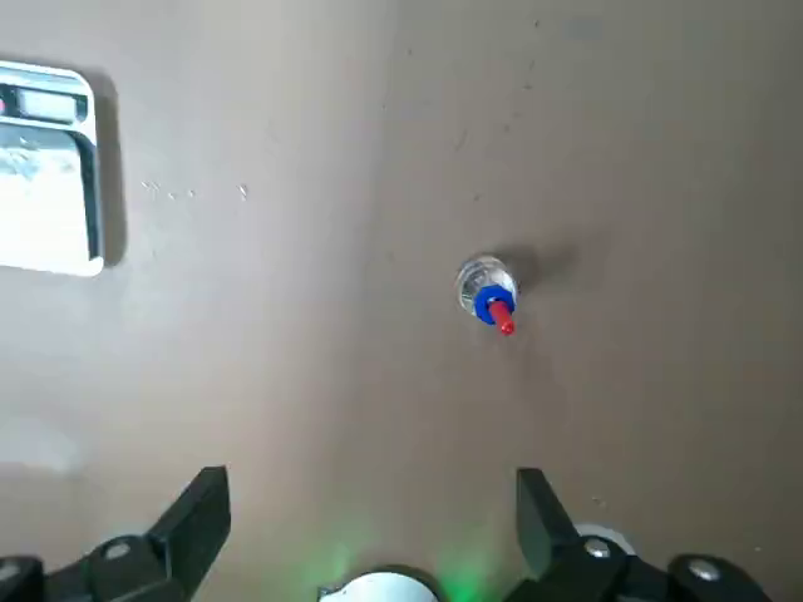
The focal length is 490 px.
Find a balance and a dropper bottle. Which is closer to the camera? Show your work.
Balance: at (49, 181), depth ≈ 48.7 cm
Dropper bottle: at (486, 295), depth ≈ 43.1 cm
Compare the depths: 43.1 < 48.7
Closer to the camera: dropper bottle
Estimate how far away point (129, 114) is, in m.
0.496
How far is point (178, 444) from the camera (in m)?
0.616
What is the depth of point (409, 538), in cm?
64.7
